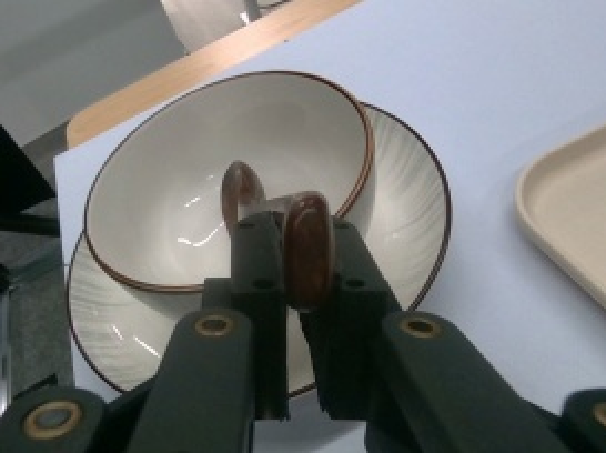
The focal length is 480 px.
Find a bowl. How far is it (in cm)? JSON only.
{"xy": [278, 121], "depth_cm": 21.4}
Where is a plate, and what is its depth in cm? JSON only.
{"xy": [120, 327], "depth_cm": 21.8}
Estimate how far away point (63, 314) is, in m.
1.268
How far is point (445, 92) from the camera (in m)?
0.281
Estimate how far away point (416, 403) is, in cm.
6.4
